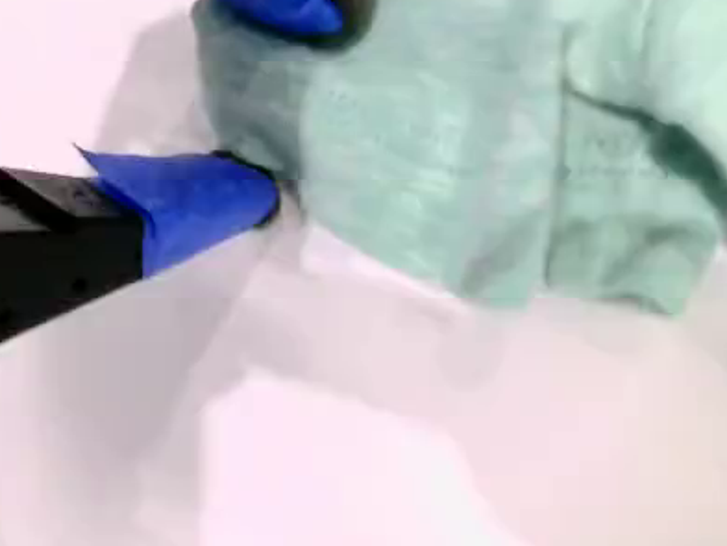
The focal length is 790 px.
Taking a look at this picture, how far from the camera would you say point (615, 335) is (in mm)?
90

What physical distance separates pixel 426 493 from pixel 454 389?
0.052 ft

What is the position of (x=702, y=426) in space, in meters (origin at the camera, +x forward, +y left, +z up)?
(0.086, -0.035, -0.017)

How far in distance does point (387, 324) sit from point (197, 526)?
52 mm

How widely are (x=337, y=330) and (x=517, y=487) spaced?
0.105ft

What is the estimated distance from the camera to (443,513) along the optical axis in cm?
10.5

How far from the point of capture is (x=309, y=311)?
0.114m

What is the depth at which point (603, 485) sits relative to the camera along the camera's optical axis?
0.092 metres

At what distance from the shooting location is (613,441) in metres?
0.091

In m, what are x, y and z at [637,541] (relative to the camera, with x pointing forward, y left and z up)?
(0.091, -0.030, -0.032)

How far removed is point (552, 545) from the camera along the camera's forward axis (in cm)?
9.7

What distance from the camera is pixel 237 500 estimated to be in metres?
0.125

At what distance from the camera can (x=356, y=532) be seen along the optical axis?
113 millimetres

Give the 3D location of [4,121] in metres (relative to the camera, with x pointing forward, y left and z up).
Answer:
(0.149, 0.068, 0.032)

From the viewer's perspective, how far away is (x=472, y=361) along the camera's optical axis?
0.100m
